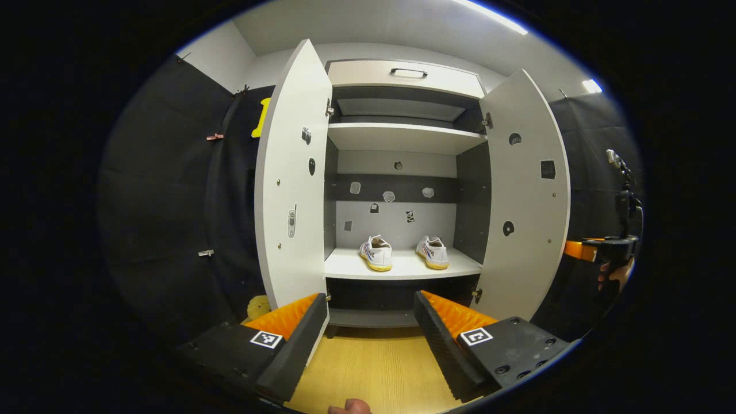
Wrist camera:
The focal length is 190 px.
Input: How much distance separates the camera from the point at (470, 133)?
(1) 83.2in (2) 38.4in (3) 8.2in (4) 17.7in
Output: (4) 17.7in
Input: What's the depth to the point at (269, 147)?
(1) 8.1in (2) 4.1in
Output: (1) 8.1in
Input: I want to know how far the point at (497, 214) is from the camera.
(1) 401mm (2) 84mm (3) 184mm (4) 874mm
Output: (1) 401mm
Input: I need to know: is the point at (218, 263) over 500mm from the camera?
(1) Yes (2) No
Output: (1) Yes
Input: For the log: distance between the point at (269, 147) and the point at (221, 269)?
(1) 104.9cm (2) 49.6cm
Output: (1) 104.9cm
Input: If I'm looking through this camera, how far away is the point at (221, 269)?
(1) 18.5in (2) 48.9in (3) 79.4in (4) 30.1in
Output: (4) 30.1in
